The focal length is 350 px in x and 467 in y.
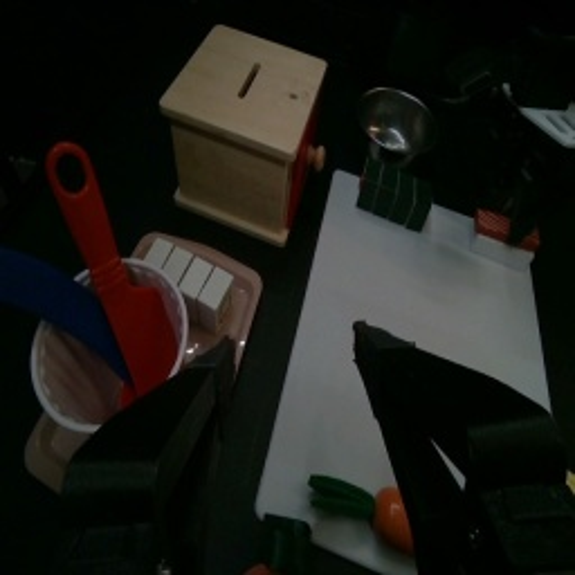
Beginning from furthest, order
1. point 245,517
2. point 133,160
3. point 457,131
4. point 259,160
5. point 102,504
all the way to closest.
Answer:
point 457,131 > point 133,160 > point 259,160 > point 245,517 > point 102,504

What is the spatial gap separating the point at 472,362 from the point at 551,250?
192 mm

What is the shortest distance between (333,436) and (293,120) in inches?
9.26

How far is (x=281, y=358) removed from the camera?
352 mm

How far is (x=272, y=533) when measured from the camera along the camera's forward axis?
257 millimetres

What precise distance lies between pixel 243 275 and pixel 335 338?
110 millimetres

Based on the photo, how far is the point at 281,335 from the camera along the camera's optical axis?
1.189 feet

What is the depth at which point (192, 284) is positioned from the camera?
33.7cm

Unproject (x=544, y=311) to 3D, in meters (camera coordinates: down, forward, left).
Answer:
(0.019, 0.405, -0.298)

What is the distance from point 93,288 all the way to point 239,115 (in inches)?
7.44

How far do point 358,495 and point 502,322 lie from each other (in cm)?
23.8

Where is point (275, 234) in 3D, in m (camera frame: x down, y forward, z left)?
(-0.048, 0.412, 0.016)

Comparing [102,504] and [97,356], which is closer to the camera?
[102,504]

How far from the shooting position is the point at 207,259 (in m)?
0.388

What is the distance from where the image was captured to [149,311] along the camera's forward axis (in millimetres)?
263

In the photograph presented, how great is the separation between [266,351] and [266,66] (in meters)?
0.238

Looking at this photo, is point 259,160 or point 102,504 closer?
point 102,504

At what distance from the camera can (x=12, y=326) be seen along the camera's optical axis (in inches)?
13.34

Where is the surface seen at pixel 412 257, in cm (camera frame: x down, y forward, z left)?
(-2.9, 42.1, -14.8)

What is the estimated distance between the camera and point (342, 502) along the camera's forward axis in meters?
0.272

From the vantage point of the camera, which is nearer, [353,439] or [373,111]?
[353,439]

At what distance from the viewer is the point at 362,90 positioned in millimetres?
567

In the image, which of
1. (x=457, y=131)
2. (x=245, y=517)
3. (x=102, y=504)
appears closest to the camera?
(x=102, y=504)
